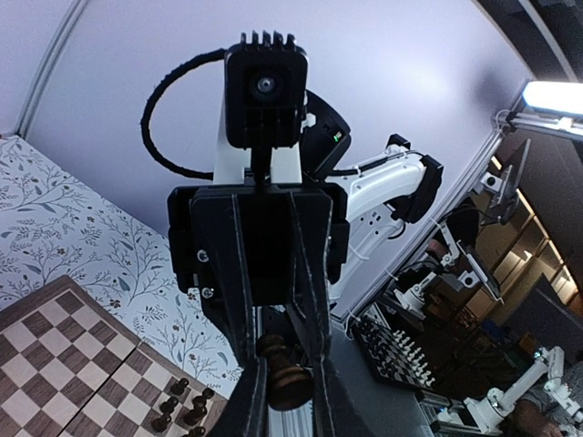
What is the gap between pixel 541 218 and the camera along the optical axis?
12.162ft

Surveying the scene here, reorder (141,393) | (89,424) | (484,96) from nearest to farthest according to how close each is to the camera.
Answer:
1. (89,424)
2. (141,393)
3. (484,96)

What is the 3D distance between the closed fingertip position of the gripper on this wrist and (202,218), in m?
0.076

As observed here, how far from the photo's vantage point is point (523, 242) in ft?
13.204

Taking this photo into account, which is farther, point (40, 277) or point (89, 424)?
point (40, 277)

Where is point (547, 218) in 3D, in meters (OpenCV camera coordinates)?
(3.818, 0.055, 3.482)

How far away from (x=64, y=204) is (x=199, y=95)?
35.6 centimetres

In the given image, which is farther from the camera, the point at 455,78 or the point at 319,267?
the point at 455,78

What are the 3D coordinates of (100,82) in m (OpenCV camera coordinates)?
(-0.426, -0.299, 0.572)

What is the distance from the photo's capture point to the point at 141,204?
0.669 meters

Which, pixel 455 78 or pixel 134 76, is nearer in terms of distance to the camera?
pixel 134 76

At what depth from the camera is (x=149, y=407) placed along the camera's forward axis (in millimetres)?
279

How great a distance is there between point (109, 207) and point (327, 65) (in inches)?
22.01

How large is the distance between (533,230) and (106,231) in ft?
18.118

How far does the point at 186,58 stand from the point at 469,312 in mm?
5273

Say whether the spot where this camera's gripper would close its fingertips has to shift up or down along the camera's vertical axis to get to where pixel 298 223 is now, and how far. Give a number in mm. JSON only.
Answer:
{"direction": "up", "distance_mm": 48}

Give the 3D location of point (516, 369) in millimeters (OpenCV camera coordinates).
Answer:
(2329, 1588, 2320)

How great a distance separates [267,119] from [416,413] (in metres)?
0.802

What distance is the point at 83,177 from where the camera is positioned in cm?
63.4

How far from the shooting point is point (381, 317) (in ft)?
3.542

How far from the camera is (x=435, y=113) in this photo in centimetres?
66.0

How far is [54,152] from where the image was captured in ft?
1.990

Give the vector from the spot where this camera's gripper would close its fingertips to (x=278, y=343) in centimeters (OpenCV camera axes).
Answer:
(-0.4, -0.8, 0.6)

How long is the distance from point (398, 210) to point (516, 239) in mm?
4970

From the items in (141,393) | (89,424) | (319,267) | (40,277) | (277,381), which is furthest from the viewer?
(40,277)

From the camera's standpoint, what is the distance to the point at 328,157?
9.66 inches

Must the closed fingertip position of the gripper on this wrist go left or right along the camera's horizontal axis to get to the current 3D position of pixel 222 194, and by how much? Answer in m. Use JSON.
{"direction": "left", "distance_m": 0.033}
